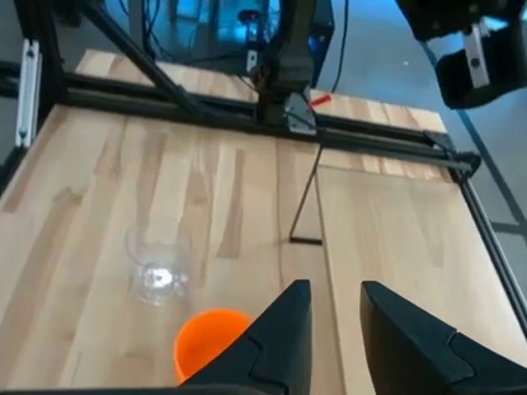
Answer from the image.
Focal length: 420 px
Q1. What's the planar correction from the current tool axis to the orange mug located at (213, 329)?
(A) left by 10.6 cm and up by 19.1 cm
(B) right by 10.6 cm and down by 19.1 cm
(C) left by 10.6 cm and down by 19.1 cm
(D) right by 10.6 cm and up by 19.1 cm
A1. (C) left by 10.6 cm and down by 19.1 cm

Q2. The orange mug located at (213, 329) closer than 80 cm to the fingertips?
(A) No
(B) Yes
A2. (B) Yes

